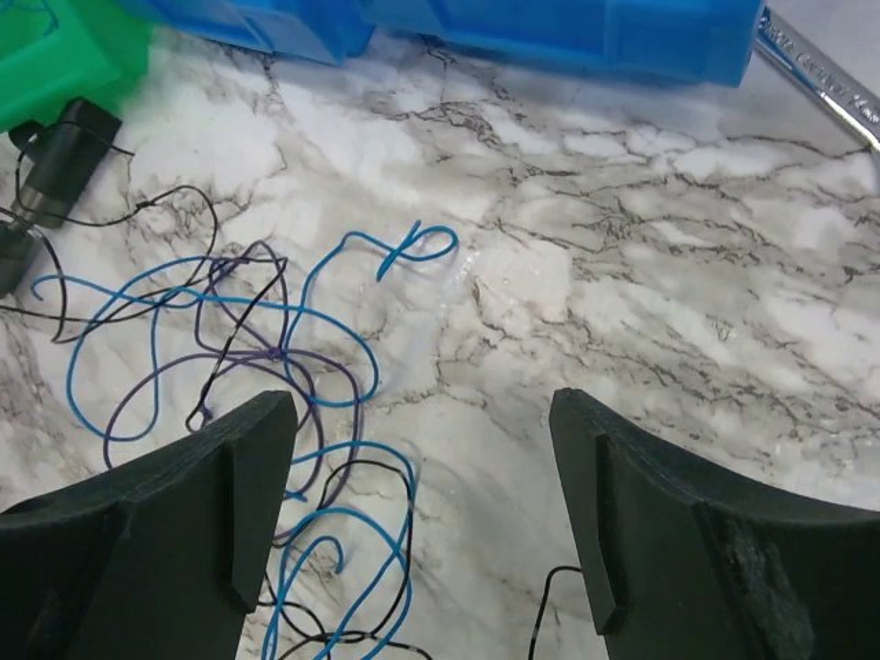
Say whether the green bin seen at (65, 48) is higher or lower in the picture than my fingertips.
The green bin seen at (65, 48) is higher in the picture.
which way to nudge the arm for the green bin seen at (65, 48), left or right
Left, I think.
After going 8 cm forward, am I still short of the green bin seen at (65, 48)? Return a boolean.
True
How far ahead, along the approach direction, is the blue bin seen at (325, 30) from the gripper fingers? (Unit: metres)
0.155 m more.
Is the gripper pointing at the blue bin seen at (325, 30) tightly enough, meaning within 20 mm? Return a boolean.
False
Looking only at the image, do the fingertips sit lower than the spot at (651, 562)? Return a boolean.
False.
